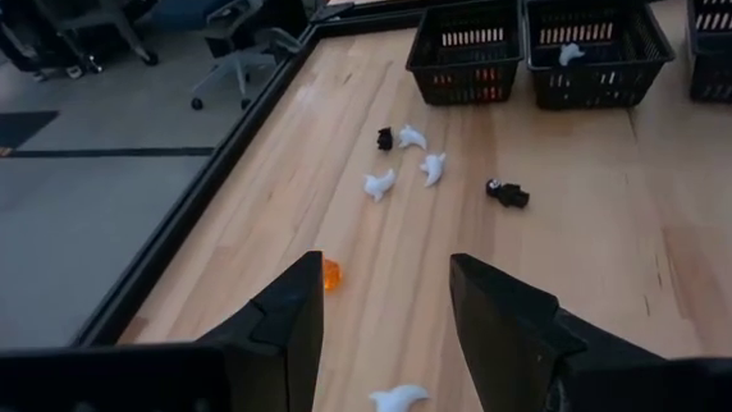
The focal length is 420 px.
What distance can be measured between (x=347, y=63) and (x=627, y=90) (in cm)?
34.5

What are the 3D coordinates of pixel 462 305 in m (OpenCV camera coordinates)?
(0.023, 0.023, 0.098)

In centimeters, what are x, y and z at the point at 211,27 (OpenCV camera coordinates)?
(-81.1, -93.9, 216.2)

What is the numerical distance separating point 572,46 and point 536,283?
0.30 meters

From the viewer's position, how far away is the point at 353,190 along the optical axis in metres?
0.38

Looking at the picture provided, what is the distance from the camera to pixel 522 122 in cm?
39.5

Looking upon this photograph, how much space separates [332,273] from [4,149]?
3420mm

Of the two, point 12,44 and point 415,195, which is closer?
point 415,195

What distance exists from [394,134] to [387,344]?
22.8cm

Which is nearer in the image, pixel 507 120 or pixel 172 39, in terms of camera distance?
pixel 507 120

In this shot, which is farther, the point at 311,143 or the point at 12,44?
the point at 12,44

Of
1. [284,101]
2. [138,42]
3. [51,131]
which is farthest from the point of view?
[138,42]

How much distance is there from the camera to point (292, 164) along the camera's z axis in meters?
0.43

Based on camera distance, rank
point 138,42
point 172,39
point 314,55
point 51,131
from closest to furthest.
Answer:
point 314,55
point 51,131
point 138,42
point 172,39

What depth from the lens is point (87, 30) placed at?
130.76 inches

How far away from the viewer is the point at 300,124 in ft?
1.59

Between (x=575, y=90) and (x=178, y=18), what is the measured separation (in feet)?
7.33

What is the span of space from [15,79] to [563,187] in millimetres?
4861

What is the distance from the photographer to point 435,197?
35.2cm

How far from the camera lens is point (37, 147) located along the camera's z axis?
8.665ft

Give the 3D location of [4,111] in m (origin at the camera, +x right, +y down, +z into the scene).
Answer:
(-2.816, -0.733, 3.205)

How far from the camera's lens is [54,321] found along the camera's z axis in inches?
60.58

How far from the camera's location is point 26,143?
8.888 ft
